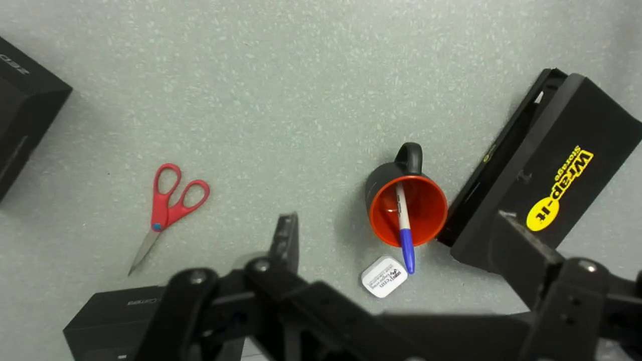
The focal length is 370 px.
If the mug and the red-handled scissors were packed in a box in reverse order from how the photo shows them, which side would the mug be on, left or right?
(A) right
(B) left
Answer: B
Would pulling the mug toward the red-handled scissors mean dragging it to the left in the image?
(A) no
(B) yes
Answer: B
